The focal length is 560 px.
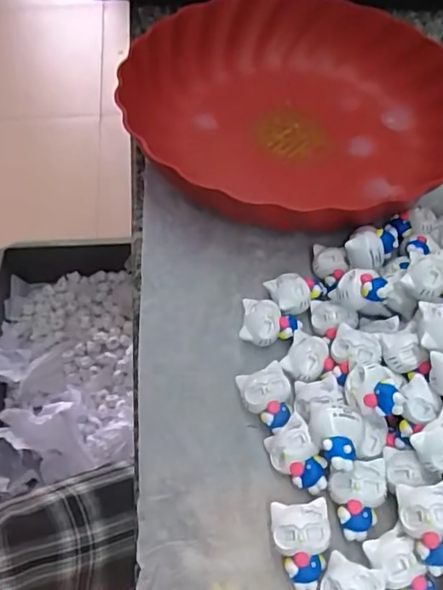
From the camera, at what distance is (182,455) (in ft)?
0.927

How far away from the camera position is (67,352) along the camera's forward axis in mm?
1047

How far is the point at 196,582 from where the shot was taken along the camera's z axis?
0.818 ft

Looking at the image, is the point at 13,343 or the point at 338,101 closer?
the point at 338,101

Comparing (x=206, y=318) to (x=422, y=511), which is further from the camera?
(x=206, y=318)

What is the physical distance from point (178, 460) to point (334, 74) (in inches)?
13.83

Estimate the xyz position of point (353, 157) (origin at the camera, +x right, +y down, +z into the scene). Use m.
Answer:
(0.099, -0.103, 0.416)

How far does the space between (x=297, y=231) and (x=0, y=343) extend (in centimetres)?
78.8

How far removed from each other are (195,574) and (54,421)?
0.710 meters

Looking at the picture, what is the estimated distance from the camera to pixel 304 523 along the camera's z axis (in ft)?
0.802

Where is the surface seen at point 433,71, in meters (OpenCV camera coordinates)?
(0.164, -0.173, 0.424)

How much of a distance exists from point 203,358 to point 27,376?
2.565 feet

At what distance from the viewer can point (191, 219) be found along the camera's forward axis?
0.377 metres

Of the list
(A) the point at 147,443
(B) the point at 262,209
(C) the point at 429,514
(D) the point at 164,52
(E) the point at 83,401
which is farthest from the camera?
(E) the point at 83,401

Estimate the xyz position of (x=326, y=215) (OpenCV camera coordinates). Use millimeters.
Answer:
(62, -46, 326)

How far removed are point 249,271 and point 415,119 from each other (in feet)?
0.639

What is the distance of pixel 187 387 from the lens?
1.005 ft

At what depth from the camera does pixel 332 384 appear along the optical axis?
0.284 m

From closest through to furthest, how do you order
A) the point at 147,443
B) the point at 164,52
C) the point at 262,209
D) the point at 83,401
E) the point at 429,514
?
the point at 429,514, the point at 147,443, the point at 262,209, the point at 164,52, the point at 83,401

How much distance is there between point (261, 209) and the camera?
324mm

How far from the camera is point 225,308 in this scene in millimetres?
336

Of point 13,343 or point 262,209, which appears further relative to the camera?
point 13,343

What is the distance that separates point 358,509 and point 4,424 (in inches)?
31.65
